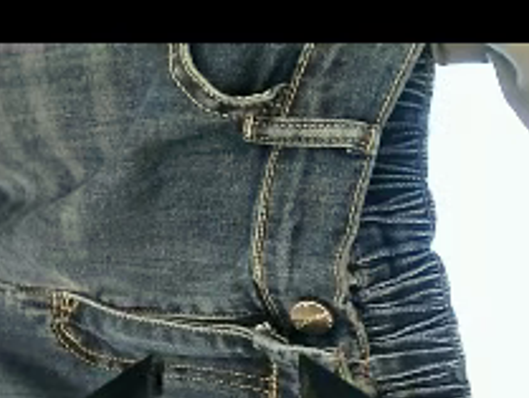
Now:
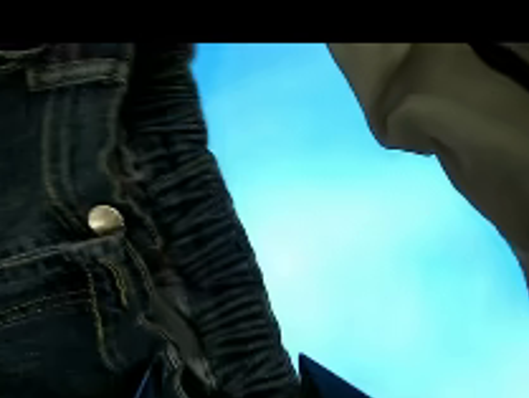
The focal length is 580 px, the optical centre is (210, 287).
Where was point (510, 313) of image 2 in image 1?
out of view
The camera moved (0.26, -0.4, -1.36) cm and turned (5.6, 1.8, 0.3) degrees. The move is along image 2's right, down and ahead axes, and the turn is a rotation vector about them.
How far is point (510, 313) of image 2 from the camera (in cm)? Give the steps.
In image 1: out of view, so can't triangulate
Depth ≈ 28.2 cm
